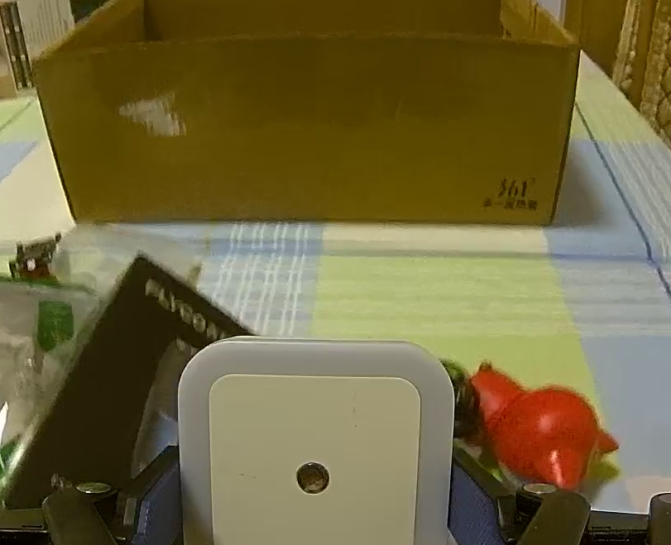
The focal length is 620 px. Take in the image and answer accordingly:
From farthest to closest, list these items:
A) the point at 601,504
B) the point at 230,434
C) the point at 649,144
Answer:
1. the point at 649,144
2. the point at 601,504
3. the point at 230,434

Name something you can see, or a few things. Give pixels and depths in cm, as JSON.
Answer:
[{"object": "white square night-light", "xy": [314, 464], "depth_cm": 11.3}]

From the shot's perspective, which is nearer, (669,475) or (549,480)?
(549,480)

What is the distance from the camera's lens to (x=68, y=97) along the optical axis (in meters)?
0.354

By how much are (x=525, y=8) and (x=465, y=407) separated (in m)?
0.325

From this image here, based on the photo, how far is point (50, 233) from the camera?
415mm

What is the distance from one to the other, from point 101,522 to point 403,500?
0.184 ft

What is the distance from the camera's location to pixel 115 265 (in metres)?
0.352

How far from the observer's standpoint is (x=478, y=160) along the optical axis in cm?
37.3

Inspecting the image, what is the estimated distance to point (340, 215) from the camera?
0.406 m

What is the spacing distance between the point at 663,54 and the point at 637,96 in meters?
0.071

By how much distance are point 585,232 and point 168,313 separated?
291 millimetres

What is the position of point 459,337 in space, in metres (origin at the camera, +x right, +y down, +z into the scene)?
(0.066, 0.034, 0.325)

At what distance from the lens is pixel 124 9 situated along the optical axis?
468 millimetres

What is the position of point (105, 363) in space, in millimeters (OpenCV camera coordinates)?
(-80, 31, 203)

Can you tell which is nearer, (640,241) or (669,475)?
(669,475)

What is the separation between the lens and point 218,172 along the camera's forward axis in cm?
38.7

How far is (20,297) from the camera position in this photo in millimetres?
299
